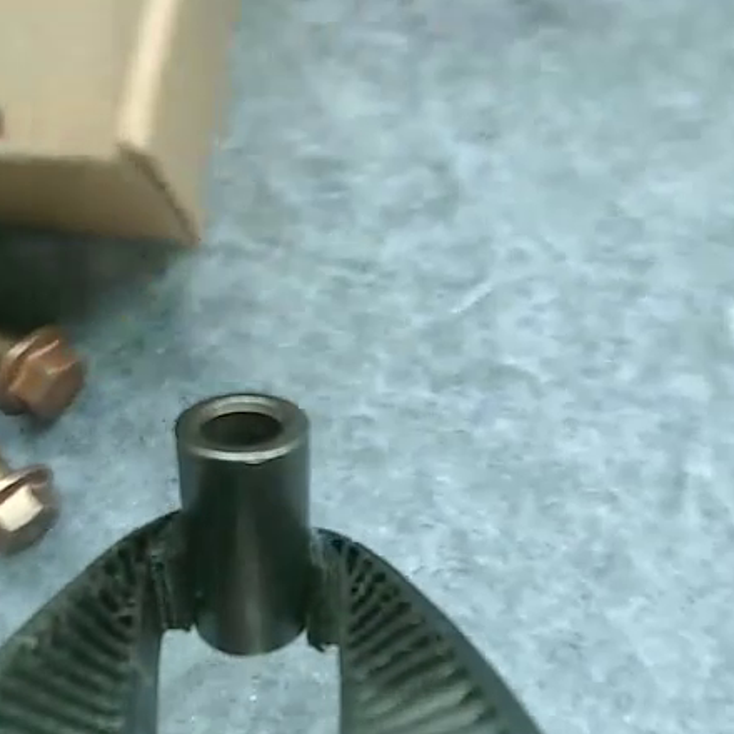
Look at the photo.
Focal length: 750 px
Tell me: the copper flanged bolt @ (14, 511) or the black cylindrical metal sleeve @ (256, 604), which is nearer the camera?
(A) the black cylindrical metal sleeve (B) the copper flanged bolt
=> A
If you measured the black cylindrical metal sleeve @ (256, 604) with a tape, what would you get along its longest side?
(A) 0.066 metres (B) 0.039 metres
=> B
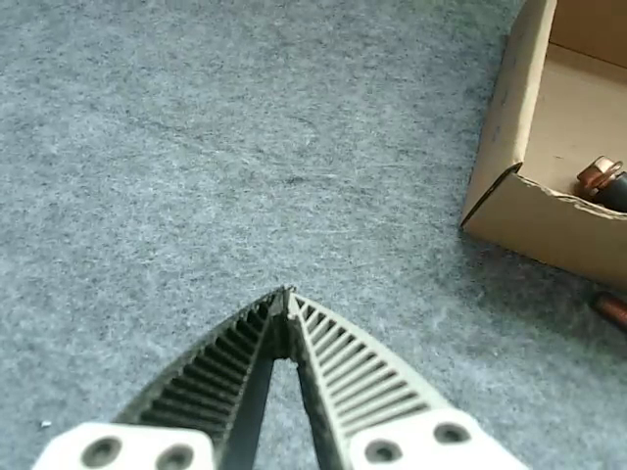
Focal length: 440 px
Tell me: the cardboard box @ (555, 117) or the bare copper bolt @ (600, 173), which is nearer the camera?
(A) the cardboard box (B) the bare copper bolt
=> B
